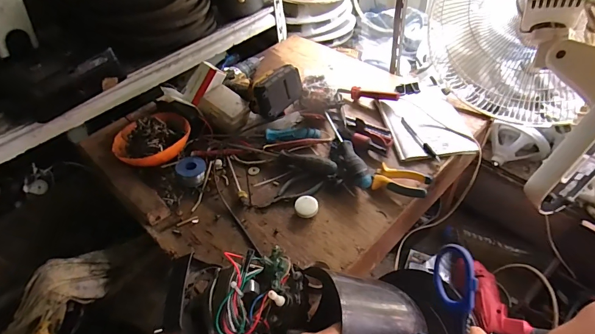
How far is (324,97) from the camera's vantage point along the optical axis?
79.7cm

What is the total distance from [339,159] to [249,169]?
0.582ft

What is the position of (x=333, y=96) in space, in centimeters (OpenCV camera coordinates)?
(8.2, -16.1, 82.2)

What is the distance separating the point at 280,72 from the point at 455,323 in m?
0.557

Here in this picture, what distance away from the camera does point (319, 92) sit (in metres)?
0.797

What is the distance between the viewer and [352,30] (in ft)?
4.056

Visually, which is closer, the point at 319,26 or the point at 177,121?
the point at 177,121

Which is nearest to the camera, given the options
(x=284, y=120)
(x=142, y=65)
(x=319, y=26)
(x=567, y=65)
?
(x=567, y=65)

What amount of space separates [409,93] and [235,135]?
39.7 centimetres

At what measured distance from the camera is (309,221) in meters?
0.612

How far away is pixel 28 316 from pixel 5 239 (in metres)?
0.308

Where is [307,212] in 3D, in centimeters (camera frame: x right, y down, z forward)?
(1.7, 7.7, 61.0)

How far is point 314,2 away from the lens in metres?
1.077

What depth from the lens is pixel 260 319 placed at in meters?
0.357

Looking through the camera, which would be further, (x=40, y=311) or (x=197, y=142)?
(x=197, y=142)

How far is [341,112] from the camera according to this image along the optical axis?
783mm

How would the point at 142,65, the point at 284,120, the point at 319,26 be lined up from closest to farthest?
1. the point at 284,120
2. the point at 142,65
3. the point at 319,26

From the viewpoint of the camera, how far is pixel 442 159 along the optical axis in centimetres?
66.3

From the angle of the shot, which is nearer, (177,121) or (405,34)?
(177,121)

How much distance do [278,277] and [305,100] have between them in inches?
20.18

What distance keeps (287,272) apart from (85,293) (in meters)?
0.459

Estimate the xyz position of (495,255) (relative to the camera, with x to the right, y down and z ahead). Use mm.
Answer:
(449, 199, 812)

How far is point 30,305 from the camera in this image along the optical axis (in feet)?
2.004
